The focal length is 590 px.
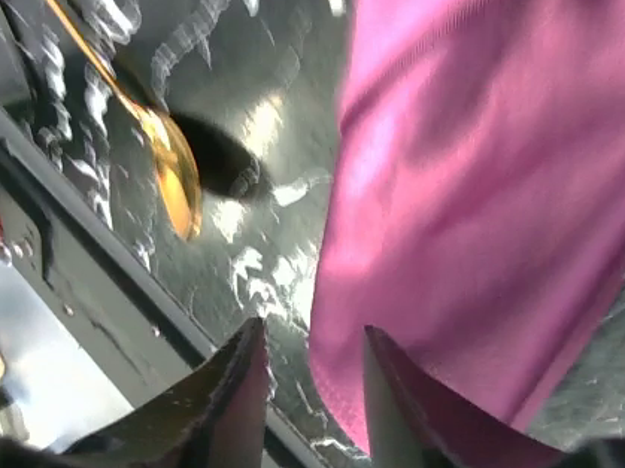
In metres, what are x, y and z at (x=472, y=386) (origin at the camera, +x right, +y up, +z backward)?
(0.043, -0.041, -0.154)

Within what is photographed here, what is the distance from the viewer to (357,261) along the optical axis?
0.522ft

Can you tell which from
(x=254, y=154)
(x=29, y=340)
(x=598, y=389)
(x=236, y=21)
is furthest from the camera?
(x=29, y=340)

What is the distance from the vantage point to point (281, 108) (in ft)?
0.653

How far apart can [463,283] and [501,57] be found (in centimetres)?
5.5

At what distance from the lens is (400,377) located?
10.4 centimetres

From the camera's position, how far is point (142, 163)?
0.275 metres

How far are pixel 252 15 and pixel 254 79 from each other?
0.069ft

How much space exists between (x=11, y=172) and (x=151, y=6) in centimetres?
22.0

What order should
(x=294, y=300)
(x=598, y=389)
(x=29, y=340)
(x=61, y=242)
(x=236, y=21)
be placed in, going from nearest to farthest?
1. (x=598, y=389)
2. (x=236, y=21)
3. (x=294, y=300)
4. (x=61, y=242)
5. (x=29, y=340)

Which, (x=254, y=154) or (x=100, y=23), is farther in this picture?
(x=100, y=23)

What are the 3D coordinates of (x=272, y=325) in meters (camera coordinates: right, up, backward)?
(-0.018, -0.042, -0.263)

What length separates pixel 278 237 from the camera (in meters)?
0.231

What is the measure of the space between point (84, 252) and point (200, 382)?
0.957ft

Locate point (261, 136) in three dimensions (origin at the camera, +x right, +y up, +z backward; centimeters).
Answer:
(-1.8, 3.5, -21.2)

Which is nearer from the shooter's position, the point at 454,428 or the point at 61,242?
the point at 454,428

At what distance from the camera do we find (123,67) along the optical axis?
0.823 ft

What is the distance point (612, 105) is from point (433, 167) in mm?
39

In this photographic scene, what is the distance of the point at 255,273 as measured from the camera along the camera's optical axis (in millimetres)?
253

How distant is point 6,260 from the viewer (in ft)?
1.563

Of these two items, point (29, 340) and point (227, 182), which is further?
point (29, 340)

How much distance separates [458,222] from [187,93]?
13.3 cm

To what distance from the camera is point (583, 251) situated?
5.07 inches
